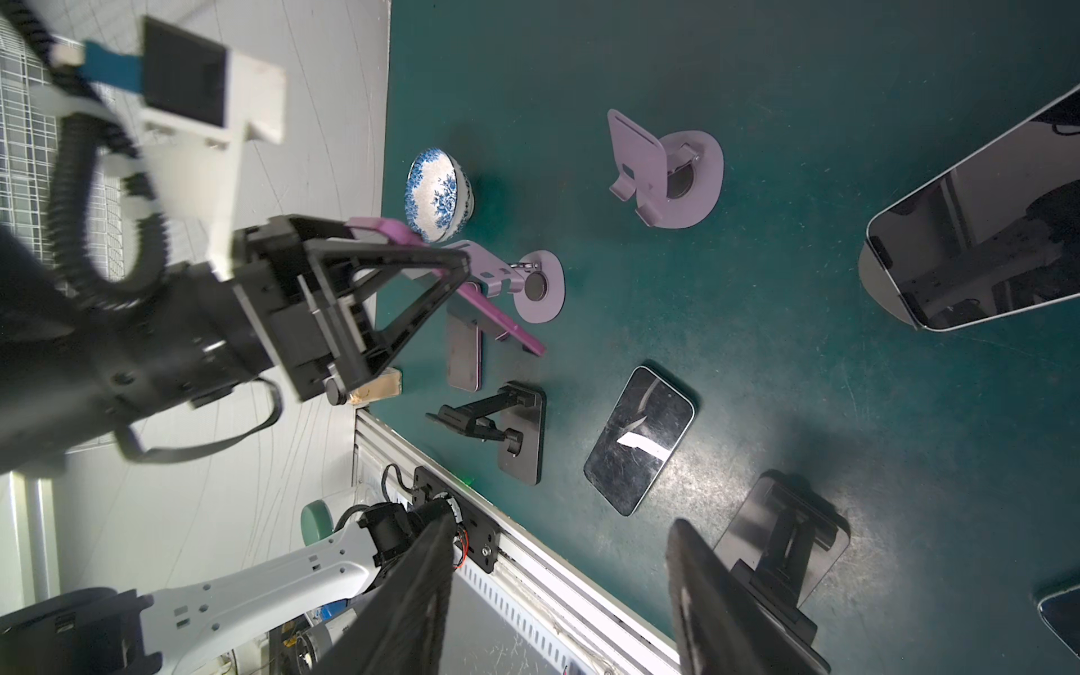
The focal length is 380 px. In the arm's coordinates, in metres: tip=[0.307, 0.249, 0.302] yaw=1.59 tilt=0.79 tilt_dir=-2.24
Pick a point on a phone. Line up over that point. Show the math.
Phone: pixel (650, 418)
Going straight down, the gripper lands at: (766, 393)
Error right in the picture ≈ -0.101 m
Error up in the picture ≈ -0.031 m
Picture right, in the arm's axes = (cos(yaw), sin(yaw)) = (cos(1.59), sin(1.59)) = (-0.019, 1.000)
Picture up, in the arm's axes = (-sin(yaw), cos(yaw)) = (-1.000, -0.019)
Move = error right * picture right + error up * picture up = -0.101 * (-0.019, 1.000) + (-0.031) * (-1.000, -0.019) = (0.033, -0.100) m
Target = tip + move = (0.307, 0.249) + (0.033, -0.100) = (0.340, 0.149) m
Distance to move = sqrt(0.033^2 + (-0.100)^2) = 0.105 m
Lined up before the move (within 0.02 m)? 0.105 >= 0.02, so no
